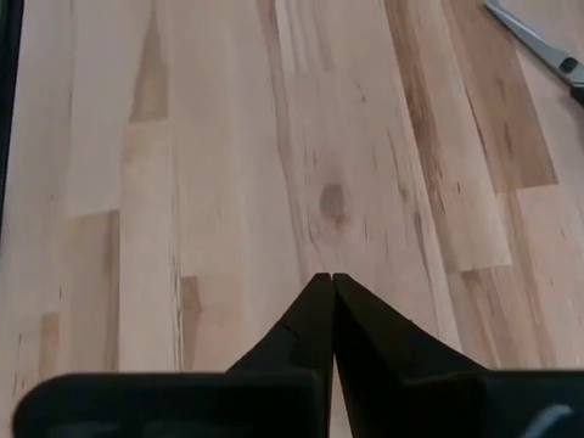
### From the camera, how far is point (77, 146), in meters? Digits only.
0.308

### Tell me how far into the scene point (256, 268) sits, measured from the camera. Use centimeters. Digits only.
26.5

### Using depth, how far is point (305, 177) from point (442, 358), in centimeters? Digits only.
22.5

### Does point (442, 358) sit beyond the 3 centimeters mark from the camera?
Yes.

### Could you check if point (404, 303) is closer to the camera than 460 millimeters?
Yes.

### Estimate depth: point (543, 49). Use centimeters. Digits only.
28.4

